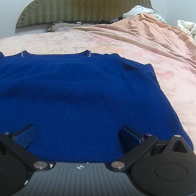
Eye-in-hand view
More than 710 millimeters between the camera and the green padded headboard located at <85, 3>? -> Yes
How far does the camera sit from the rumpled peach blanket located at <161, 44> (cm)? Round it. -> ~47 centimeters
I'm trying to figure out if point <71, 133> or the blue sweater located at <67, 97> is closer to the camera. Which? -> Point <71, 133>
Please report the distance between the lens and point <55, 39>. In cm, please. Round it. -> ~48 centimeters
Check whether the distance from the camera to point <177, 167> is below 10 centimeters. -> Yes
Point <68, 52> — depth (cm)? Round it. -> ~35 centimeters
